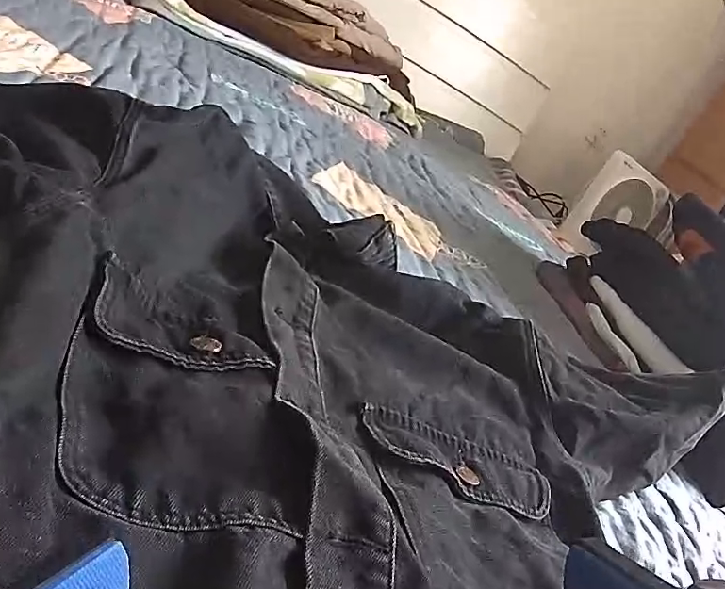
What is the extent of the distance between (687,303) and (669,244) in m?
0.25

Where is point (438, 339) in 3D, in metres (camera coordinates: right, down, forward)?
(0.065, 0.038, 0.598)

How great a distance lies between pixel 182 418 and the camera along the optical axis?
0.32 metres

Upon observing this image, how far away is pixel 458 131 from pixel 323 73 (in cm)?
61.2

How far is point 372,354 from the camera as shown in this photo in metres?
0.52

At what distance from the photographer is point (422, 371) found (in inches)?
20.86

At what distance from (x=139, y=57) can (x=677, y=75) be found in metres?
1.87

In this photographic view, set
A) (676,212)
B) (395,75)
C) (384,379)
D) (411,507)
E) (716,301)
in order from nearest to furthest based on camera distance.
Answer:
1. (411,507)
2. (384,379)
3. (716,301)
4. (676,212)
5. (395,75)

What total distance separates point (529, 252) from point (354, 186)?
1.377 feet

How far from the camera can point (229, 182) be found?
0.55 metres

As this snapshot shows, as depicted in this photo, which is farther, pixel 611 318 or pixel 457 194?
pixel 457 194

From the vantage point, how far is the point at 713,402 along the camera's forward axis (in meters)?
0.63

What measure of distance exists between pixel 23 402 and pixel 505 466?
1.101 ft

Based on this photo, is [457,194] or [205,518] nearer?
[205,518]

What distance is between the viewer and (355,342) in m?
0.52

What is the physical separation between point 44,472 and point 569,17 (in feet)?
6.80

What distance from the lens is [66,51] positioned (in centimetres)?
78.7

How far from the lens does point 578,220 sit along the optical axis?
192.5 centimetres

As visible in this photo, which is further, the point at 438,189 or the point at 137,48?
the point at 438,189

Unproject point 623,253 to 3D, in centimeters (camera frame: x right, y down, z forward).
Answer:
(41.3, -7.1, 106.7)

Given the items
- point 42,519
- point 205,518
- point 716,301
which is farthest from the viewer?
point 716,301

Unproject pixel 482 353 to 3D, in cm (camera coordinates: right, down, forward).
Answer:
(10.1, 4.9, 59.1)

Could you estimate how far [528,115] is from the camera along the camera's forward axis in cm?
204.2
